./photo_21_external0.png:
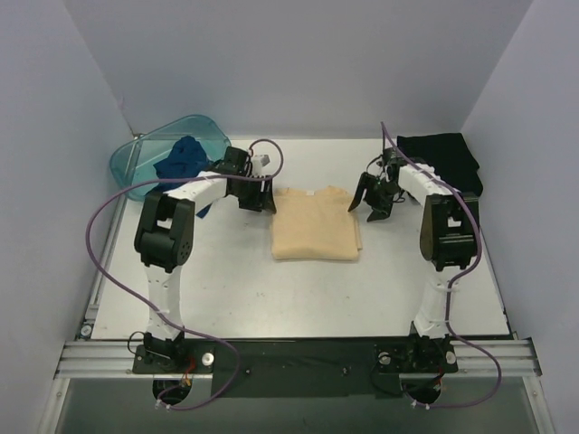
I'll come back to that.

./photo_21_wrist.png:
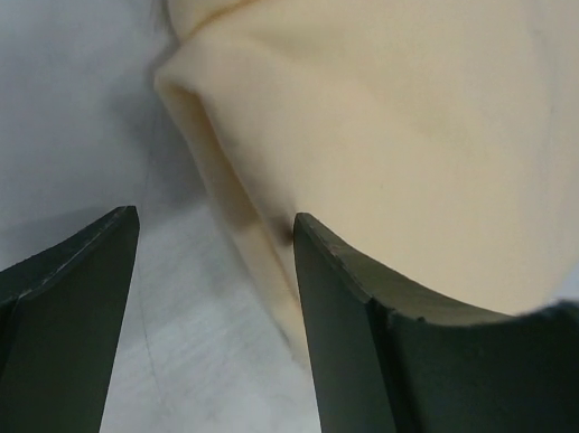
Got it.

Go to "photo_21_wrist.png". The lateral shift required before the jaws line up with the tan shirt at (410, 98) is 8 centimetres right.
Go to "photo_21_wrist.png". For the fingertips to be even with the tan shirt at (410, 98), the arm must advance 5 centimetres.
